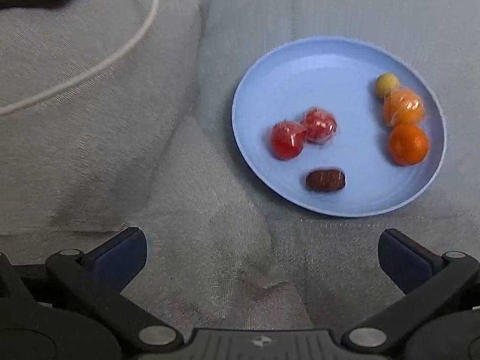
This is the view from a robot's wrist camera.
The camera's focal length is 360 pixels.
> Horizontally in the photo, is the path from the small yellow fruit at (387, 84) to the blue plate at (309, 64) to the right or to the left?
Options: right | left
left
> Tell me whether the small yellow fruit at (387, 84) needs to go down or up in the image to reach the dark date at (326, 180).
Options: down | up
down
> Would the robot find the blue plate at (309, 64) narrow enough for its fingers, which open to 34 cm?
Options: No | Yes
Yes
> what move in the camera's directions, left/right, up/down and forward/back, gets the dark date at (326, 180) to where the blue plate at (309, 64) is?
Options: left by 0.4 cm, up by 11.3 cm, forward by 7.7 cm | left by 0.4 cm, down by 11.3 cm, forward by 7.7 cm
left by 0.4 cm, up by 11.3 cm, forward by 7.7 cm
